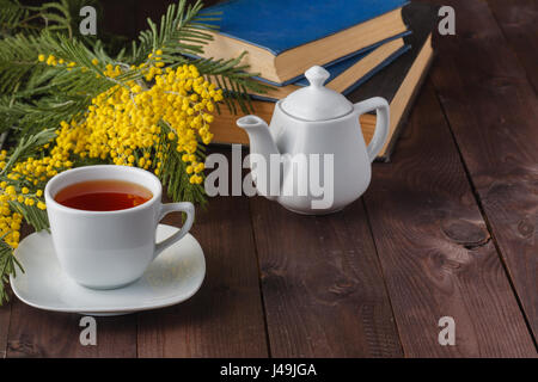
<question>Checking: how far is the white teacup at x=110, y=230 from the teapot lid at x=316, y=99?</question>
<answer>Approx. 0.238 meters</answer>
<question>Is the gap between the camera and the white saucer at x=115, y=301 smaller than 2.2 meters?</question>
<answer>Yes</answer>
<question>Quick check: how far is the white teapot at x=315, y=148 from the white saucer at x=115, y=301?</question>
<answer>Approx. 0.229 meters</answer>
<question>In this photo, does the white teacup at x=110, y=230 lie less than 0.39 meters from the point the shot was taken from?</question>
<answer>No</answer>
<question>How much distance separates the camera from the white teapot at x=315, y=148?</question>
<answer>Approx. 1.017 meters</answer>
